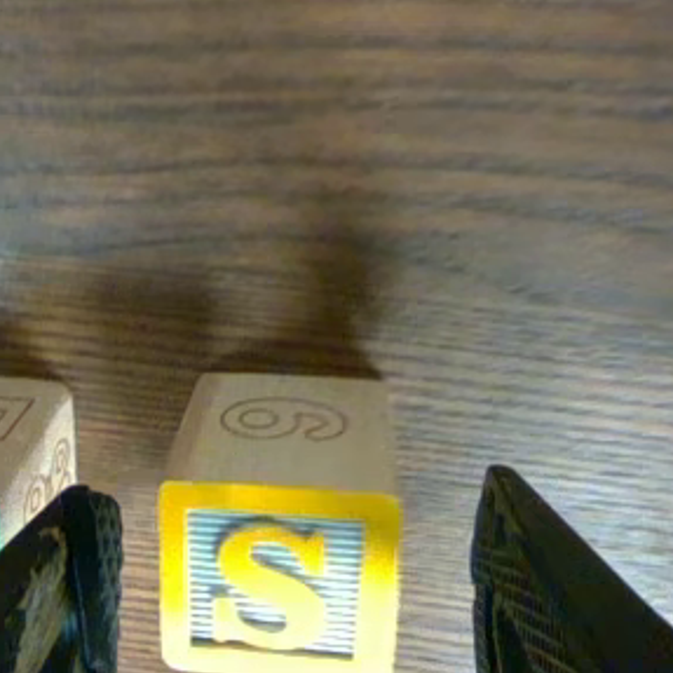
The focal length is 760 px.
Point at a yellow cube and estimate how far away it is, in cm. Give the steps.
Pixel: (280, 512)
Endpoints: (160, 526), (399, 526)
Apparent size = 399 - 160 = 239 px
Real size ≈ 3.0 cm
Distance from the camera = focal length × real size / apparent size = 760 × 3.0 / 239 = 9.5 cm
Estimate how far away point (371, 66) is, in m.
0.11
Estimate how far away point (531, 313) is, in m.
0.12
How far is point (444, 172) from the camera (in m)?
0.11
